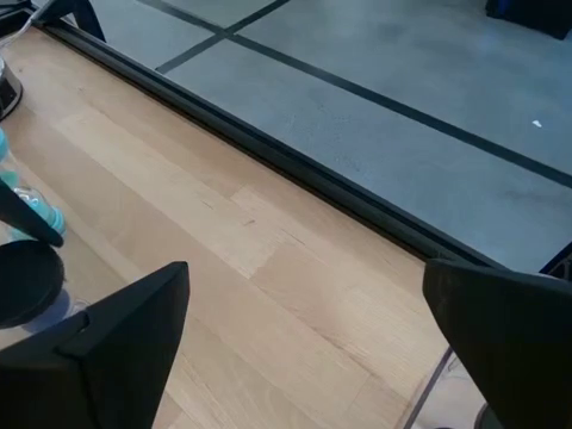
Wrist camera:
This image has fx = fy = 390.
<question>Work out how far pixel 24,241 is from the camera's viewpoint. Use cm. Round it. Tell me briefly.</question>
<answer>Pixel 24,241 has a depth from the camera of 20 cm.</answer>
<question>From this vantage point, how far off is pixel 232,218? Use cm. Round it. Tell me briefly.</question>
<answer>Looking through the camera, pixel 232,218 is about 33 cm away.</answer>
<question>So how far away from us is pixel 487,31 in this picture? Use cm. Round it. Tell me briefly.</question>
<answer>Seen from the camera, pixel 487,31 lies at a depth of 221 cm.</answer>
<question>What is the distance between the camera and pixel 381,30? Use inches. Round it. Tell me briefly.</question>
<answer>Pixel 381,30 lies at roughly 87 in from the camera.</answer>
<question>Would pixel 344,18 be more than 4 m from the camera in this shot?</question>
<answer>No</answer>
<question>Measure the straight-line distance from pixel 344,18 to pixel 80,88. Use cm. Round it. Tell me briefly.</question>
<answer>Measured in 3D, the distance from pixel 344,18 to pixel 80,88 is 218 cm.</answer>
